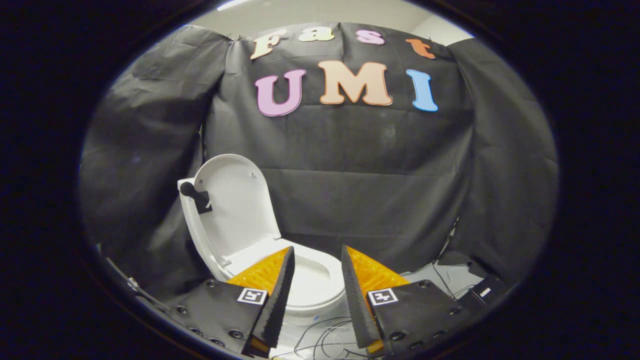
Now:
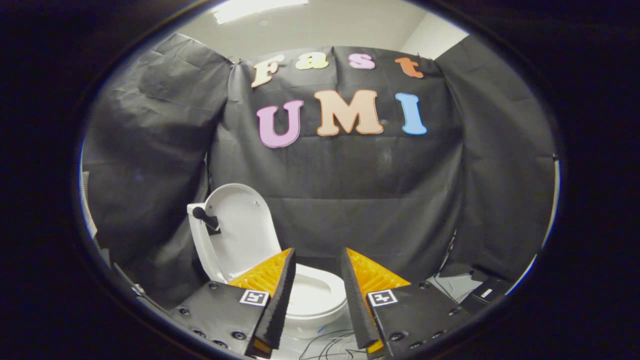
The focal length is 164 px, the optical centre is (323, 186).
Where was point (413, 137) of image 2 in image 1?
[423, 113]
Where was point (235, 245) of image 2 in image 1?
[227, 223]
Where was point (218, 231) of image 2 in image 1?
[209, 208]
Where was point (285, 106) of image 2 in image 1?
[286, 75]
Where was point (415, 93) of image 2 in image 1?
[426, 71]
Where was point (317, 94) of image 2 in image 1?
[321, 63]
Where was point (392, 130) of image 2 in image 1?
[401, 103]
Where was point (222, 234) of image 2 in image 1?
[213, 212]
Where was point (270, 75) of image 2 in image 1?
[271, 47]
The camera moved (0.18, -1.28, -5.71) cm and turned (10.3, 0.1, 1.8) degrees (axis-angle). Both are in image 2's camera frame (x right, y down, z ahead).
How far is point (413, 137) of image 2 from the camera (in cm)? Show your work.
Match in image 1: (423, 113)
Lens distortion: too large to triangulate
Estimated depth ≈ 76.2 cm
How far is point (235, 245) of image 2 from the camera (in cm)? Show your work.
Match in image 1: (227, 223)
Lens distortion: too large to triangulate
Estimated depth ≈ 52.0 cm
